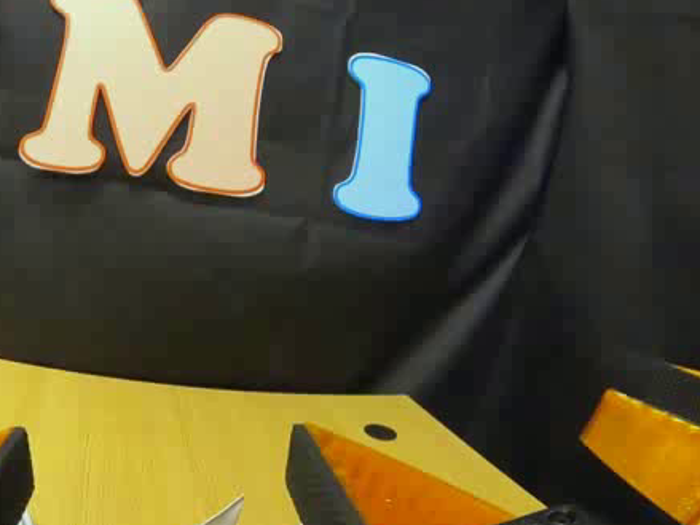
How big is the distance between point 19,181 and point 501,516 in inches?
26.60

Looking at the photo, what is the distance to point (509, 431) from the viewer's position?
94.7 centimetres

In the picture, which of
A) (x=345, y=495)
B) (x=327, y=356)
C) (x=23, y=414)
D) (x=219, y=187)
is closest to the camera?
(x=345, y=495)

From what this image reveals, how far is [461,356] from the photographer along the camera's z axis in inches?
38.89

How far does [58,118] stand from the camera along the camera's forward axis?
0.551 m

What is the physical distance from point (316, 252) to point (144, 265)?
26.2 centimetres

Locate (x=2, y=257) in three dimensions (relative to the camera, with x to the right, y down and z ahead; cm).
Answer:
(-46.9, 0.1, 57.9)

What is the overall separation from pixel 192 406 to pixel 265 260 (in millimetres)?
271

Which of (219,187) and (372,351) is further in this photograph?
(372,351)

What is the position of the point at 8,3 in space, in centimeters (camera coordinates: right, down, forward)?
(-42.1, -39.2, 47.6)

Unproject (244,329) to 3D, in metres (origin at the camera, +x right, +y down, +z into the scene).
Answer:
(-0.160, 0.120, 0.779)

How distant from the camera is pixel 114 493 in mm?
467

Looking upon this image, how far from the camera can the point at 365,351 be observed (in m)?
0.884

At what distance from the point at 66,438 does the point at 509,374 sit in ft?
2.650

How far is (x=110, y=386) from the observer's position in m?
0.682

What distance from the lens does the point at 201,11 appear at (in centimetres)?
60.5

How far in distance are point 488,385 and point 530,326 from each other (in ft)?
0.540

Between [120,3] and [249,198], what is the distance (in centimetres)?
36.4

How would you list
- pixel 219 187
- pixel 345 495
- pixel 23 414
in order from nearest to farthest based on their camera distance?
pixel 345 495
pixel 23 414
pixel 219 187

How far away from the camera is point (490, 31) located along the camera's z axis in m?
0.854

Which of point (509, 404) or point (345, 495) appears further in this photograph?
point (509, 404)

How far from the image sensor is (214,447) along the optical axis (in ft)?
2.043

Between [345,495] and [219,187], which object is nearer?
[345,495]
